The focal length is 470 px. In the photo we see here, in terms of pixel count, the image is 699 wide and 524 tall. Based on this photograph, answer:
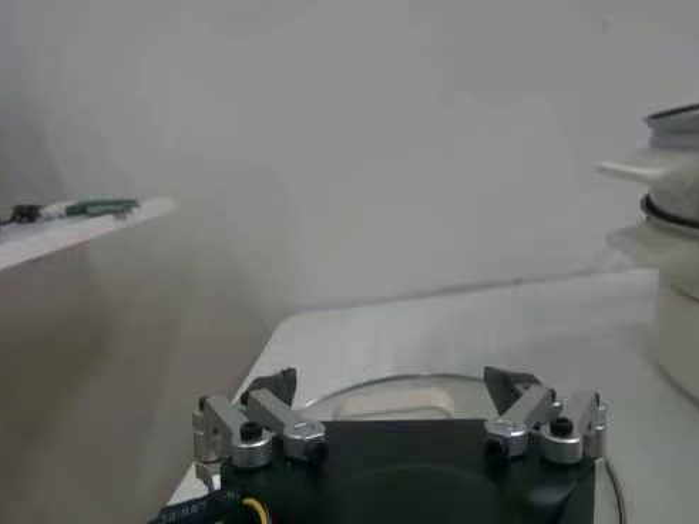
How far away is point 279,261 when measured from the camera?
71.1 centimetres

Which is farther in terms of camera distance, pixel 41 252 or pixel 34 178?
pixel 34 178

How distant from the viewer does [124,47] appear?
0.656 meters

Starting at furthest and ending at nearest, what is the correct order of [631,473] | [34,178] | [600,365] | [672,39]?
[34,178]
[672,39]
[600,365]
[631,473]

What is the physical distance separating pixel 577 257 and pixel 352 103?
0.382 metres

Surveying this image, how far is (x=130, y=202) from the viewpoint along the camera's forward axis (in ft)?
1.679

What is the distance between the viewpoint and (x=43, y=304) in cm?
78.2

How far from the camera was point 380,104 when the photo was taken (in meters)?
0.633

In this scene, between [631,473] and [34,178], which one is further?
[34,178]

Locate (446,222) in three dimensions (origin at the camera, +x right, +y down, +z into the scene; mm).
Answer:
(139, -56, 663)

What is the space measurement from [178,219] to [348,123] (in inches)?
11.54

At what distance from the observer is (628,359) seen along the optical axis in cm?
43.0

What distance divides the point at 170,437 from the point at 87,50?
0.625m

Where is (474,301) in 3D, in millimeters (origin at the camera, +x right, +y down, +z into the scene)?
(173, 54, 636)

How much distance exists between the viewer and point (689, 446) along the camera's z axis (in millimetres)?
315

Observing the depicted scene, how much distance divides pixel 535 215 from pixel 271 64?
41.9 cm

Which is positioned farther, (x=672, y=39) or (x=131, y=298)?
(x=131, y=298)

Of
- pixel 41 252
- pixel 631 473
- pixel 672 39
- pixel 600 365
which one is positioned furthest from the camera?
pixel 672 39

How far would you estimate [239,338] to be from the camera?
2.476 feet

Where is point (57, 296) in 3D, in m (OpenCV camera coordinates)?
(-0.475, 0.057, 0.776)

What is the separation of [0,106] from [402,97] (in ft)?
1.925

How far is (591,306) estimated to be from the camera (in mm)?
551

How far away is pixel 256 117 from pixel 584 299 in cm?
49.8
